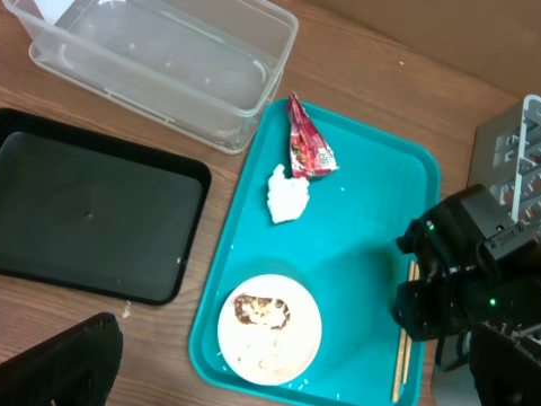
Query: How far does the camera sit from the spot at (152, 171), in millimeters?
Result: 500 millimeters
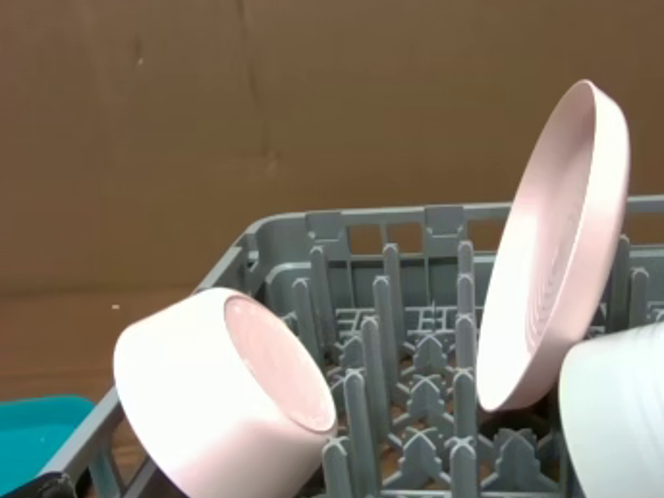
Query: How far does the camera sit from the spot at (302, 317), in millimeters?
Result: 448 millimeters
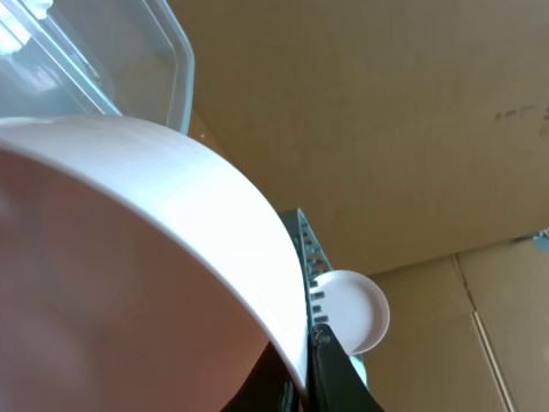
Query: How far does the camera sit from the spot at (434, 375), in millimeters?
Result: 1058 millimeters
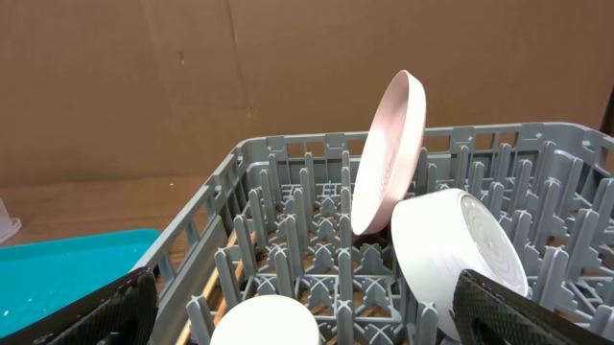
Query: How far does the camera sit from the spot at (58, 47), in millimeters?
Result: 556 millimeters
